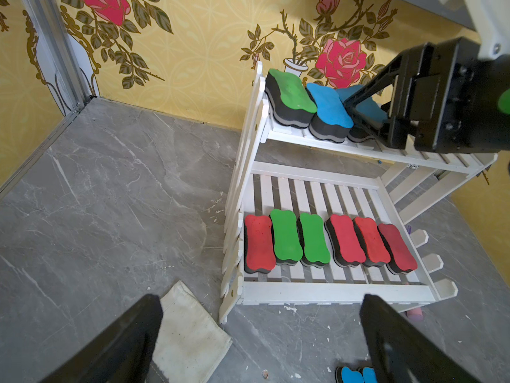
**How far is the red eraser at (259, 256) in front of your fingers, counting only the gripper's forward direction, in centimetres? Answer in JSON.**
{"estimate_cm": 13.4}

